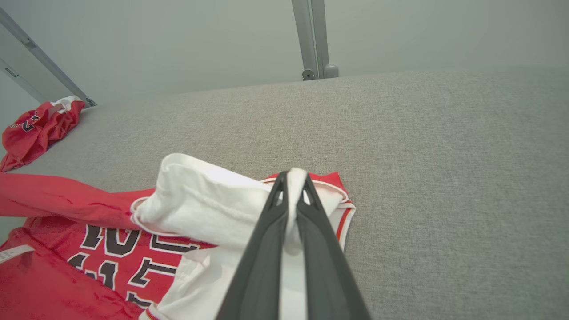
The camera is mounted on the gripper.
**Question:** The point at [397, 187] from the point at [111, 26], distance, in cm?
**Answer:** roughly 89.5cm

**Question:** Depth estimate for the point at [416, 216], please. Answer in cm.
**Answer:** roughly 18.2cm

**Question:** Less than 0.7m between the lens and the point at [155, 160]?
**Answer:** yes

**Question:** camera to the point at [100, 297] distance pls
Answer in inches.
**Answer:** roughly 7.4in

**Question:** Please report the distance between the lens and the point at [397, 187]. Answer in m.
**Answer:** roughly 0.202m

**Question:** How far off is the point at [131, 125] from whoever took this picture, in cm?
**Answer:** roughly 39.0cm

